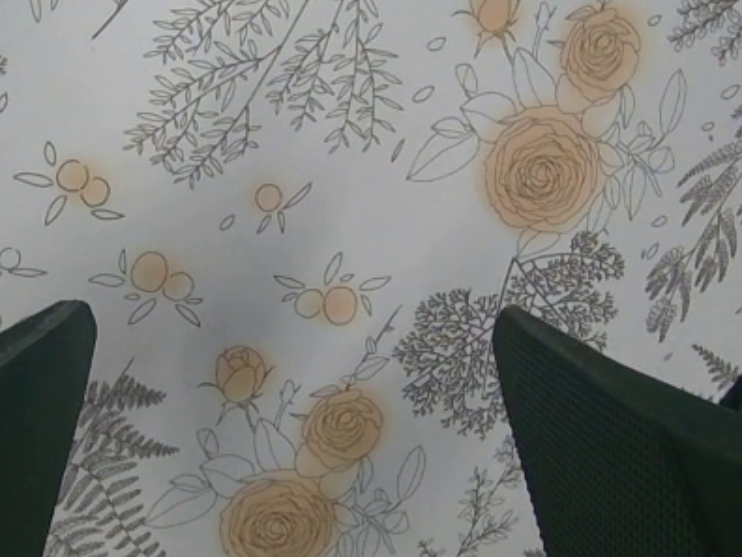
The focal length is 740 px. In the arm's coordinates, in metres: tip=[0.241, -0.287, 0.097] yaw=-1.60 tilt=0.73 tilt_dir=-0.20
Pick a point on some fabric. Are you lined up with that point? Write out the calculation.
Fabric: pixel (295, 70)
Spot straight below the gripper: (250, 248)
Gap right in the image ~ 0.013 m
Gap up in the image ~ 0.053 m
Image right, in the arm's axes = (cos(yaw), sin(yaw)) = (cos(-1.60), sin(-1.60)) = (-0.029, -1.000)
Image up, in the arm's axes = (-sin(yaw), cos(yaw)) = (1.000, -0.029)
Move = gap right * image right + gap up * image up = 0.013 * (-0.029, -1.000) + 0.053 * (1.000, -0.029) = (0.053, -0.015) m
Target = tip + move = (0.241, -0.287) + (0.053, -0.015) = (0.294, -0.302) m
Length of the move = sqrt(0.053**2 + (-0.015)**2) = 0.055 m
Lined up (within 0.02 m)? 0.055 >= 0.02, so no
